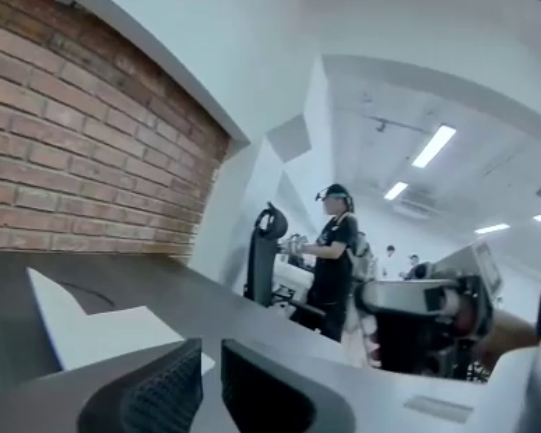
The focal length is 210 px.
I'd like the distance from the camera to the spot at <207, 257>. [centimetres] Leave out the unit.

103.3

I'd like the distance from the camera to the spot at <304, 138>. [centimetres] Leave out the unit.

123.2

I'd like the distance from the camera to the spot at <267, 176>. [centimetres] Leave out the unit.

123.0

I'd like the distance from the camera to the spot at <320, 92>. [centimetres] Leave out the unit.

128.7

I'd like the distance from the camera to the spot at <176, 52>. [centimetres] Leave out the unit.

50.8

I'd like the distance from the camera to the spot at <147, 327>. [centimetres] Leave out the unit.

32.1

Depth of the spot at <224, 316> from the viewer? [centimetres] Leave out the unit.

52.2

